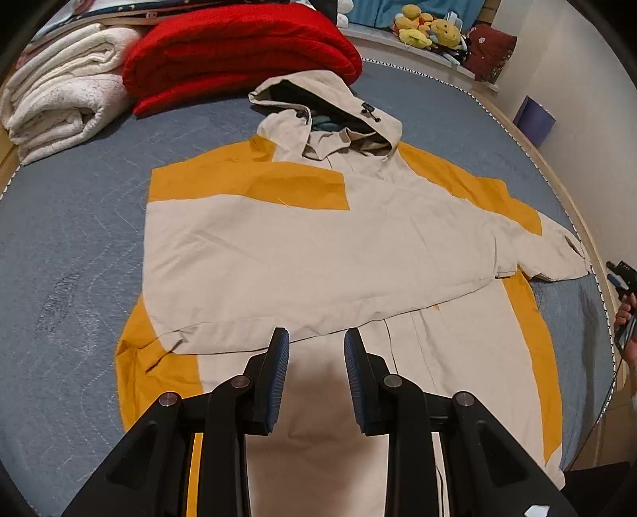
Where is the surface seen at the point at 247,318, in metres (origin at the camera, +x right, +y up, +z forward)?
(-0.064, -0.045, 0.216)

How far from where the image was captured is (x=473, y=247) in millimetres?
298

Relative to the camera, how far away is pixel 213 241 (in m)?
0.243

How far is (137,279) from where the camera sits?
0.779 feet

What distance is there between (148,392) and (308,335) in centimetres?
17.1

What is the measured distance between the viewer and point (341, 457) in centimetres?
16.7

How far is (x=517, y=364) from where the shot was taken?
224 millimetres

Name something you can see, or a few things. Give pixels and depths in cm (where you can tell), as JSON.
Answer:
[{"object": "red blanket", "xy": [238, 51]}, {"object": "jacket", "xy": [318, 246], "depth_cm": 26.4}]

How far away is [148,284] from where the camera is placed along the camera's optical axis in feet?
0.689

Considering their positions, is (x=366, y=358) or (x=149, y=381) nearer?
(x=366, y=358)

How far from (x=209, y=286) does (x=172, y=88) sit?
51.1cm

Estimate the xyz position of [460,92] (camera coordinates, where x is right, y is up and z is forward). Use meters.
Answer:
(0.677, 0.833, 0.770)

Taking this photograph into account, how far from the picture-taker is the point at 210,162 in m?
0.307

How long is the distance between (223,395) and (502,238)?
16.69 inches

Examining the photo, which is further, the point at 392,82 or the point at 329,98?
the point at 392,82

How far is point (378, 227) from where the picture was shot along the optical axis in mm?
289

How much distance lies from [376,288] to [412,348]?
0.075 m

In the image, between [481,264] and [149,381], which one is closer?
[149,381]
